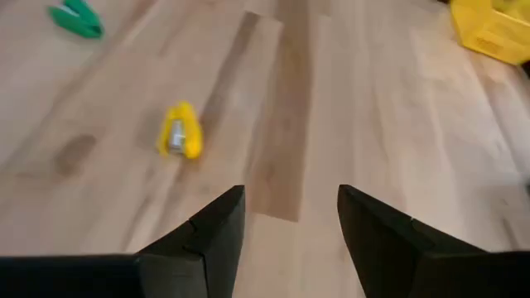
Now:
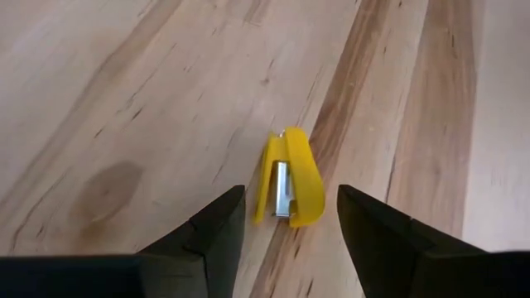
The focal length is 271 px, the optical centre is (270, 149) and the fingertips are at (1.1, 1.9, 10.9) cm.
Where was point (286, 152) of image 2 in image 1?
[180, 114]
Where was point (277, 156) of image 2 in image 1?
[173, 116]
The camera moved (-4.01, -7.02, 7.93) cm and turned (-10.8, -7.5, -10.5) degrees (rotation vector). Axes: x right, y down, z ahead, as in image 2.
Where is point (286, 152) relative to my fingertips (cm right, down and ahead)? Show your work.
Match in image 1: (180, 114)
Lens distortion: small
With the camera's turn undone = (180, 114) rotated by (10.8, 7.5, 10.5) degrees = (227, 49)
Parallax in y = 49 - 152 = -103 px
Pixels from centre = 49 - 149 = -100 px
Depth = (focal length * move down - pixels from centre * move ahead) / parallax = (271 * (-7.02) - (-100) * 7.93) / (-103) = (-1902.42 - (-793)) / (-103) = -1109.42 / (-103) = 10.8 cm
Right of the camera = (x - centre x) * depth / focal length = (286 - 270) * 10.8 / 271 = 0.6 cm
Down from the camera = (y - centre y) * depth / focal length = (152 - 149) * 10.8 / 271 = 0.1 cm
Offset = (right, down, depth) - fingertips = (0.6, 0.1, 10.8) - (1.1, 1.9, 10.9) = (-0.5, -1.8, -0.1) cm
Between the fingers? maybe
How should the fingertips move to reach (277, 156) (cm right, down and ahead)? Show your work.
Match in image 1: (173, 116)
Lens distortion: small
With the camera's turn undone = (173, 116) rotated by (10.8, 7.5, 10.5) degrees = (220, 50)
Parallax in y = 50 - 156 = -106 px
Pixels from centre = 50 - 149 = -99 px
Depth = (focal length * move down - pixels from centre * move ahead) / parallax = (271 * (-7.02) - (-99) * 7.93) / (-106) = (-1902.42 - (-785.07)) / (-106) = -1117.35 / (-106) = 10.5 cm
Right of the camera = (x - centre x) * depth / focal length = (277 - 270) * 10.5 / 271 = 0.3 cm
Down from the camera = (y - centre y) * depth / focal length = (156 - 149) * 10.5 / 271 = 0.3 cm
Offset = (right, down, depth) - fingertips = (0.3, 0.3, 10.5) - (1.1, 1.9, 10.9) = (-0.8, -1.6, -0.4) cm
Between the fingers? maybe
